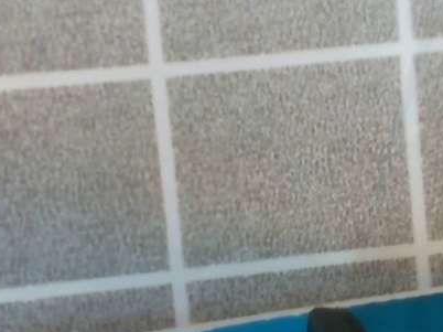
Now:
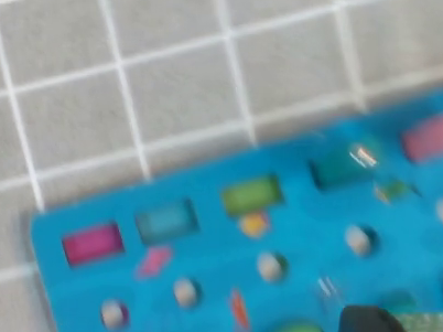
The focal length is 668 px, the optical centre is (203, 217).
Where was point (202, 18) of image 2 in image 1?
out of view
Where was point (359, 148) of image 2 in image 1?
out of view
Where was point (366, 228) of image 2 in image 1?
out of view
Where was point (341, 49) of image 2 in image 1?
out of view
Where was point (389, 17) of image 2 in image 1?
out of view
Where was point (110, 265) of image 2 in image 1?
out of view
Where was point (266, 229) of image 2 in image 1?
out of view
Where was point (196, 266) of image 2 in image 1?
out of view
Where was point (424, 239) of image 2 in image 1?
out of view
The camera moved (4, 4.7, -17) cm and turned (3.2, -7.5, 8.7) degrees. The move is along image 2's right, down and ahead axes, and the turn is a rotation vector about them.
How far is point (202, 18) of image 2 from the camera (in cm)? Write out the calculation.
In image 1: out of view, so can't triangulate
Estimated depth ~ 29.6 cm
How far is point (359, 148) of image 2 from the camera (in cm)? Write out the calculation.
In image 1: out of view, so can't triangulate
Estimated depth ~ 28.8 cm
